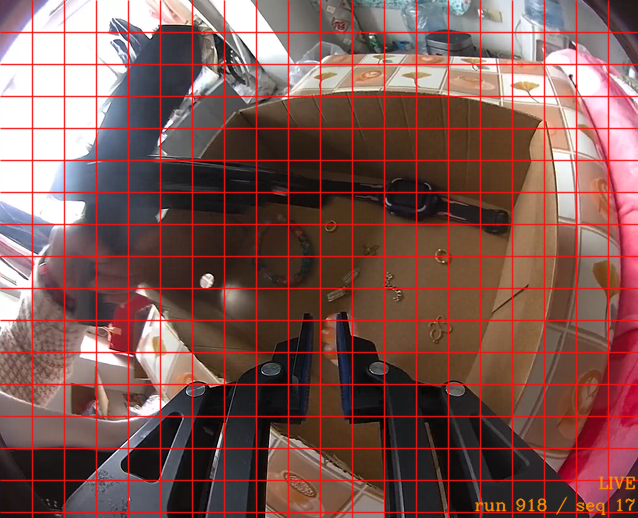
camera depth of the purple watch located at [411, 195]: 218 millimeters
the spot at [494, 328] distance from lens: 138 millimeters
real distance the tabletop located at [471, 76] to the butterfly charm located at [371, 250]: 368 millimeters
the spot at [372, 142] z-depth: 208 millimeters
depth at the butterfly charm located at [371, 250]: 229 millimeters
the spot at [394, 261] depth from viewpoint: 217 millimeters
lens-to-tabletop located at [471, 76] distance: 270 millimeters
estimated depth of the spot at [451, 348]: 170 millimeters
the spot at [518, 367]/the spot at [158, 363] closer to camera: The spot at [518, 367]
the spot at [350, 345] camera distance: 92 millimeters
